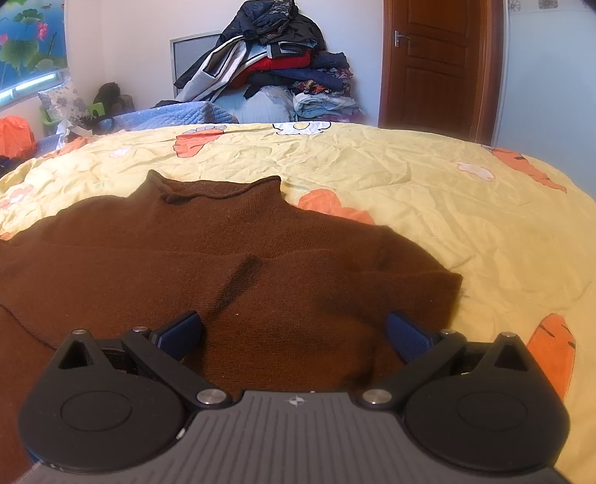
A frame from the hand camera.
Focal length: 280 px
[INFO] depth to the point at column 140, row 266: 0.18 metres
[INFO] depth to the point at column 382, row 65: 1.86 metres
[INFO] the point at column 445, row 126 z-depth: 2.02 metres
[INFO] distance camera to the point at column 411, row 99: 1.95 metres
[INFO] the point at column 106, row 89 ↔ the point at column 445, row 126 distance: 3.18 metres
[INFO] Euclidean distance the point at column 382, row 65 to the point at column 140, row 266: 2.34 metres
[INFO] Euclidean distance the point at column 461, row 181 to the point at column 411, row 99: 2.10 metres
